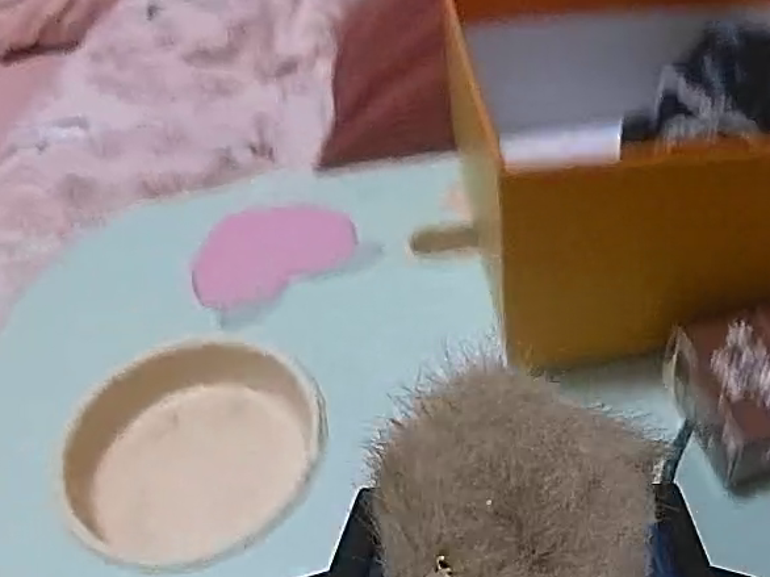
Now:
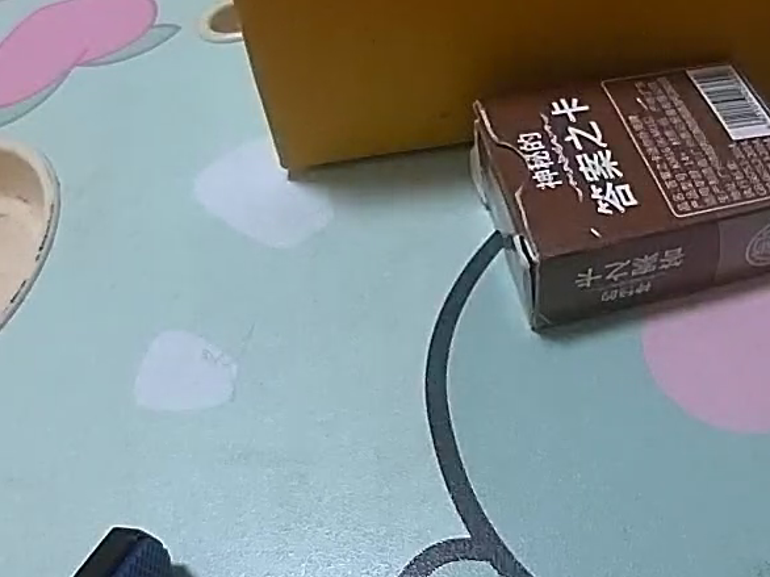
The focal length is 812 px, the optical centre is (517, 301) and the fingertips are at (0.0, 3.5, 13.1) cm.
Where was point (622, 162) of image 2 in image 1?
out of view
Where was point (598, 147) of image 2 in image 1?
[765, 364]
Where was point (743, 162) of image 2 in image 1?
out of view
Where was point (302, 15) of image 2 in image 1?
[557, 280]
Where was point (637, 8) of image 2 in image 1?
out of view
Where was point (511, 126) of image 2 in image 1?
[706, 352]
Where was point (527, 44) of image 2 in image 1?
[697, 281]
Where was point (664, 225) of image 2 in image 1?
out of view
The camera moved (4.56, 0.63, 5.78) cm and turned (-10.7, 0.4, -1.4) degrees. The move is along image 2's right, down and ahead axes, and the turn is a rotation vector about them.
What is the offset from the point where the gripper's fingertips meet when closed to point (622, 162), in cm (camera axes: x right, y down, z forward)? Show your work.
Match in image 1: out of view, so can't triangulate
Depth ~ 13.3 cm
Right of the camera = (x - centre x) * depth / focal length = (622 - 517) * 13.3 / 812 = 1.7 cm
Down from the camera = (y - centre y) * depth / focal length = (162 - 301) * 13.3 / 812 = -2.3 cm
From the fingertips = (right, down, depth) - fingertips = (1.7, -2.3, 13.3) - (0.0, 3.5, 13.1) = (1.7, -5.8, 0.2) cm
Is that point where the fingertips would close? no
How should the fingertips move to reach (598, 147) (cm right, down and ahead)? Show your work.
Match in image 1: (765, 364)
Lens distortion: small
Corrected for the turn = (765, 364) rotated by (10.7, -0.4, 1.4) degrees = (760, 218)
Shift in x = 760 - 598 = 162 px
Pixels from centre = 760 - 517 = 243 px
Depth = (focal length * move right - pixels from centre * move ahead) / shift = (812 * 4.56 - 243 * 5.78) / 162 = (3702.72 - 1404.54) / 162 = 2298.18 / 162 = 14.2 cm
Right of the camera = (x - centre x) * depth / focal length = (598 - 517) * 14.2 / 812 = 1.4 cm
Down from the camera = (y - centre y) * depth / focal length = (147 - 301) * 14.2 / 812 = -2.7 cm
From the fingertips = (right, down, depth) - fingertips = (1.4, -2.7, 14.2) - (0.0, 3.5, 13.1) = (1.4, -6.2, 1.1) cm
Is that point where the fingertips would close? no
